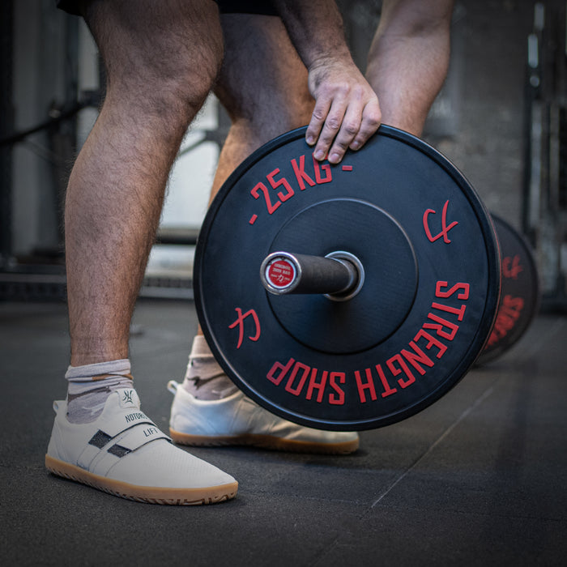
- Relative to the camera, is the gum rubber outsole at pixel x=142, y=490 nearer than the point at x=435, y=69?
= Yes.
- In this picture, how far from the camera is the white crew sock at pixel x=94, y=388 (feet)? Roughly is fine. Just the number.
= 5
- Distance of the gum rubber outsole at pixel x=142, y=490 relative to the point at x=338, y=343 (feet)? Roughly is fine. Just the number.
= 1
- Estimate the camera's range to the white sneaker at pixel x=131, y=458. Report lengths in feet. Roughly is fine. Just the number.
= 5
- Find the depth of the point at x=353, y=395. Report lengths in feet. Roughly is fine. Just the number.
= 5
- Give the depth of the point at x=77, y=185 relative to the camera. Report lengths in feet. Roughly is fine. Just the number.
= 5
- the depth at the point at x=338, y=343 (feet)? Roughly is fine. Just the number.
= 5
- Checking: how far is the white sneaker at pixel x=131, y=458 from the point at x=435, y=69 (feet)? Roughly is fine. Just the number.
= 3
